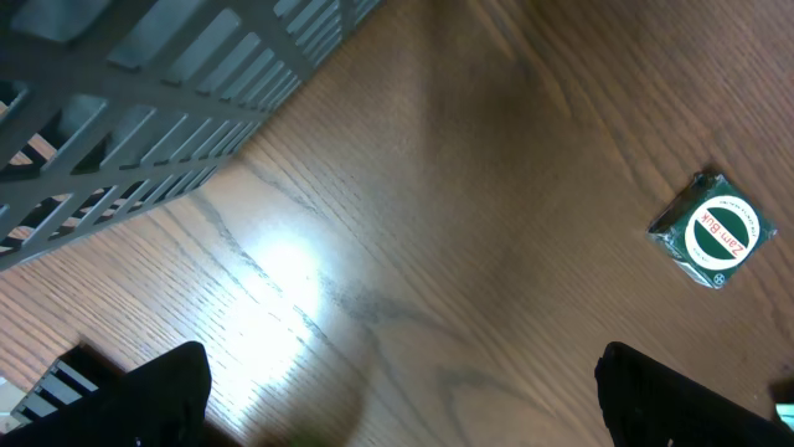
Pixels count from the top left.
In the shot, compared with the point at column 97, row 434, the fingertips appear higher.
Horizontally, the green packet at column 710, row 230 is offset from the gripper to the right.
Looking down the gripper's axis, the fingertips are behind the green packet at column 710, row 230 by 7.8 inches.
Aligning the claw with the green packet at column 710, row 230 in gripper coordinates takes 9.2 inches to the right and 2.5 inches down.
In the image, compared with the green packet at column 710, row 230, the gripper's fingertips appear lower.
